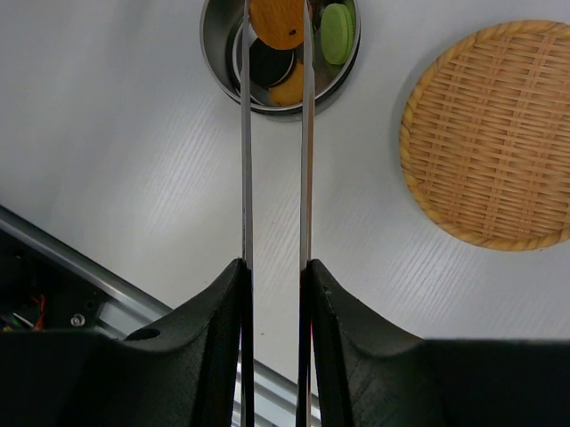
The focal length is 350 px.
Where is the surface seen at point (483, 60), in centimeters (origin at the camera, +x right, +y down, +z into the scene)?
(15.6, -12.3, 27.2)

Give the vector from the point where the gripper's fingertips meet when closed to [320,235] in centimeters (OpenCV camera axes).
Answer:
(3.6, -0.3, 17.4)

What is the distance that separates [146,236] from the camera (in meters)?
0.351

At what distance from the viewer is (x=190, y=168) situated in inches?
13.25

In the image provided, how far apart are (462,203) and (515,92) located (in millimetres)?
96

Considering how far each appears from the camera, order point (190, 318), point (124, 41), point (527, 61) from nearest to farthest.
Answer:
1. point (190, 318)
2. point (527, 61)
3. point (124, 41)

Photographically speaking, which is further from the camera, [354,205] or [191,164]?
[191,164]

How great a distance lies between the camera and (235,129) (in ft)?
1.067

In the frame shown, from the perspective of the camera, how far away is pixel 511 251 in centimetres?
27.8

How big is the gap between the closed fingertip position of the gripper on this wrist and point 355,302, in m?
0.056

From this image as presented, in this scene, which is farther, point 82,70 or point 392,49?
point 82,70

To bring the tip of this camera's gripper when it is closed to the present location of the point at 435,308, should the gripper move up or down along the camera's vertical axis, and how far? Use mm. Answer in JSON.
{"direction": "down", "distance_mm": 63}

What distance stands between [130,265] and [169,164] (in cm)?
11.3

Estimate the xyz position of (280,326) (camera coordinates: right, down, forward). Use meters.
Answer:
(-0.005, 0.107, 0.338)

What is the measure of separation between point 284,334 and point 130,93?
0.913 feet

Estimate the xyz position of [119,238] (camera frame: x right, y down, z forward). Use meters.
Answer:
(-0.169, 0.023, 0.356)

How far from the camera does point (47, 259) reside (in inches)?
14.18

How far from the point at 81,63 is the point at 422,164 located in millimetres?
338

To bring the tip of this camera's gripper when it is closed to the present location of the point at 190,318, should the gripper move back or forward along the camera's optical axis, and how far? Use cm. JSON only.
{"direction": "back", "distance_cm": 6.4}

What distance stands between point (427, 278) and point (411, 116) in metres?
0.143

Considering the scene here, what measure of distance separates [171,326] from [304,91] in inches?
9.70

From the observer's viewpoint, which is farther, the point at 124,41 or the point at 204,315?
the point at 124,41

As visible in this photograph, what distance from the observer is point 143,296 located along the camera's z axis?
360 millimetres

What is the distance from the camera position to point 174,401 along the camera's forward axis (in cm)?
5.5

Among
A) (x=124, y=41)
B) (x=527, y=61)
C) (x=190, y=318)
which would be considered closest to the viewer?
(x=190, y=318)

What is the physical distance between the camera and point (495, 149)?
0.936 feet

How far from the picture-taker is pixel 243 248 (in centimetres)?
33.2
